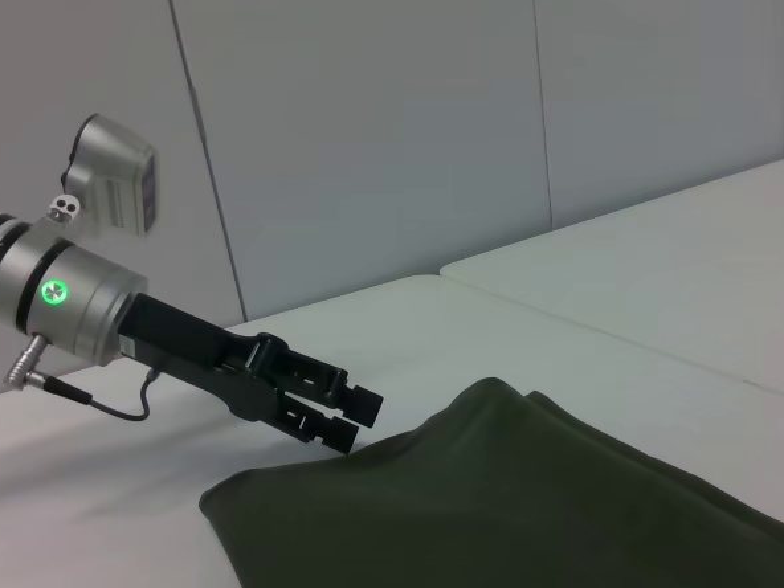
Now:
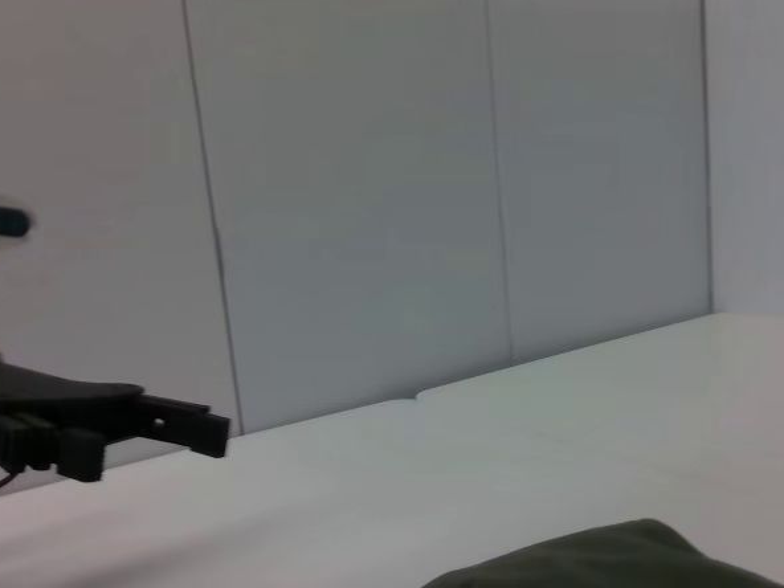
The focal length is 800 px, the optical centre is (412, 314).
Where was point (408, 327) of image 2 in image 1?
[428, 195]
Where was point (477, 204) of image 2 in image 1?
[507, 42]
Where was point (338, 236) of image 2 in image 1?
[340, 91]
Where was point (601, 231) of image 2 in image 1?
[659, 66]
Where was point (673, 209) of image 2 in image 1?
[747, 35]
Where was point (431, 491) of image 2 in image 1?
[437, 404]
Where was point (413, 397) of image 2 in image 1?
[436, 272]
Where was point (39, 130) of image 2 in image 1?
out of view
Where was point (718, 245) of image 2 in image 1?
out of view
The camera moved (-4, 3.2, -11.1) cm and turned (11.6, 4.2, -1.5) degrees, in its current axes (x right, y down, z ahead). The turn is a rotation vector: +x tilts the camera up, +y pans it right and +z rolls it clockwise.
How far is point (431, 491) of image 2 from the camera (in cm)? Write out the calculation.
Match in image 1: (437, 404)
Lens distortion: small
With the camera's turn undone = (437, 404) rotated by (-11.6, -4.2, 1.5) degrees = (373, 574)
Disparity in y = 574 - 491 = 83 px
Pixels from centre = 574 - 314 = 260 px
Depth = (focal length · move down - pixels from centre · move ahead) / disparity = (800 · 3.2 - 260 · (-11.1)) / 83 = (2560 - (-2886)) / 83 = 5446 / 83 = 65.6 cm
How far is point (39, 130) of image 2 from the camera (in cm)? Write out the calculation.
Match in image 1: out of view, so can't triangulate
Estimated depth ≈ 75.9 cm
